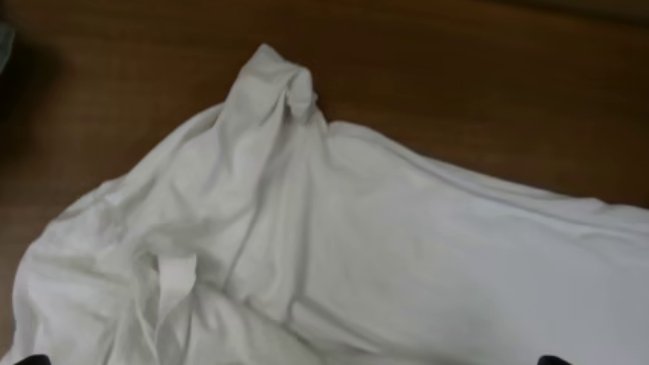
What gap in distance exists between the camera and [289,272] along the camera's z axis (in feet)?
1.260

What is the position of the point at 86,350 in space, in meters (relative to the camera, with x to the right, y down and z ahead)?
(-0.167, 0.118, 0.329)

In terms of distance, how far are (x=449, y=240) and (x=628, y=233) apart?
19.4 centimetres

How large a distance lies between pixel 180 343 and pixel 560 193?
36.9 centimetres

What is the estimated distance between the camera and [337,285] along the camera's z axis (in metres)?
0.392

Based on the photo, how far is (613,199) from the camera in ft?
1.613

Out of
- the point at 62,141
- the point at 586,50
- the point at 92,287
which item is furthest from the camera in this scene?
the point at 586,50

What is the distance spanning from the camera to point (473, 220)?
0.442 metres

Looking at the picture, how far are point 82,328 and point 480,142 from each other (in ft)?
1.218

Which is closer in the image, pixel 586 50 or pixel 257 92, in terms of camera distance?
pixel 257 92

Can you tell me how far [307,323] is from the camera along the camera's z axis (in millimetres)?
376

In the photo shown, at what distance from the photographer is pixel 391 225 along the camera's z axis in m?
0.419

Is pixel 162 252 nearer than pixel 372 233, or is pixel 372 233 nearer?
pixel 162 252

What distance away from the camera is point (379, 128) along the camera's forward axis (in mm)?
442

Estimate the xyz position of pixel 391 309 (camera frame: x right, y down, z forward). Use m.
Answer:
(0.054, 0.104, 0.398)

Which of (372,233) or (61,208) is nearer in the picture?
(61,208)

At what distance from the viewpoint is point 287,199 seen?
40.0 cm

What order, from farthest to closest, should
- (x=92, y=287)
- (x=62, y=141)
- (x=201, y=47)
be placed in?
1. (x=201, y=47)
2. (x=62, y=141)
3. (x=92, y=287)

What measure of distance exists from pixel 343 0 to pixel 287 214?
0.706ft

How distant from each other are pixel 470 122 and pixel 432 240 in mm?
123

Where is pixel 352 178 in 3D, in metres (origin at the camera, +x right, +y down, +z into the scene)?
(0.023, -0.003, 0.421)

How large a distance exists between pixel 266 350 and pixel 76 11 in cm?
31.4

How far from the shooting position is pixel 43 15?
0.389 metres
